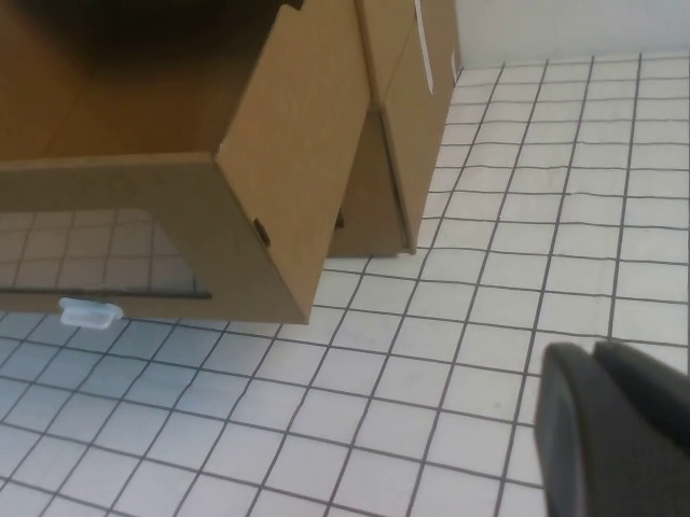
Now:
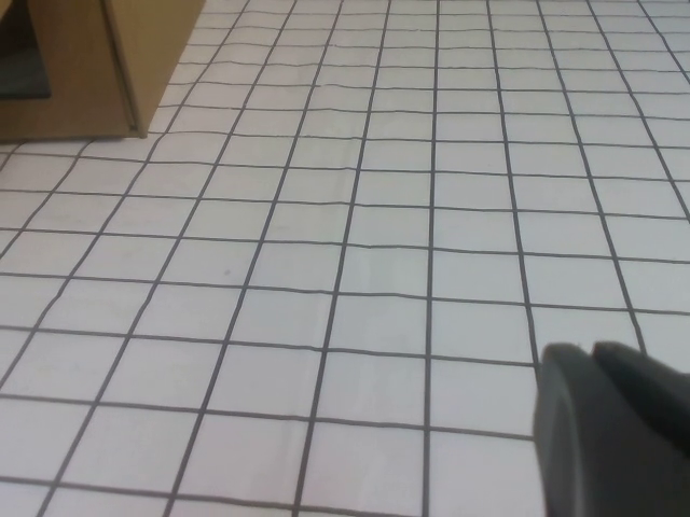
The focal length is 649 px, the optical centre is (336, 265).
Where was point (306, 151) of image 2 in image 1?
[561, 272]
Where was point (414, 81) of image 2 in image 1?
[667, 188]
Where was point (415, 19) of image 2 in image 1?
[665, 106]
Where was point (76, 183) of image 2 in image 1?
[364, 301]
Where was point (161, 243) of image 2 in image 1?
[438, 369]
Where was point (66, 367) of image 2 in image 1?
[378, 485]
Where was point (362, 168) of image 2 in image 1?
[618, 295]
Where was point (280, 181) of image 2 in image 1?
[538, 307]
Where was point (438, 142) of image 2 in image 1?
out of view
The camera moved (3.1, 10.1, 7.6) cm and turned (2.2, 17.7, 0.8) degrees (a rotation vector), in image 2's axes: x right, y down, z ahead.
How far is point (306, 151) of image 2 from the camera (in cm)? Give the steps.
Same point in image 1: (561, 272)
Lens distortion: small
With the camera's turn undone = (561, 272) rotated by (-2.2, -17.7, -0.8) degrees = (352, 294)
Shift in y = 294 - 151 = 143 px
Pixels from centre = 294 - 265 = 29 px
Depth = (focal length × move down - pixels from centre × move ahead) / shift = (649 × 10.1 - 29 × 7.6) / 143 = (6554.9 - 220.4) / 143 = 6334.5 / 143 = 44.3 cm
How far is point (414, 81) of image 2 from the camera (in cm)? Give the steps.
Same point in image 1: (667, 188)
Lens distortion: small
With the camera's turn undone = (667, 188) rotated by (-2.2, -17.7, -0.8) degrees = (441, 217)
Shift in y = 217 - 81 = 136 px
Pixels from centre = 217 - 265 = -48 px
Depth = (focal length × move down - pixels from centre × move ahead) / shift = (649 × 10.1 - (-48) × 7.6) / 136 = (6554.9 - (-364.8)) / 136 = 6919.7 / 136 = 50.9 cm
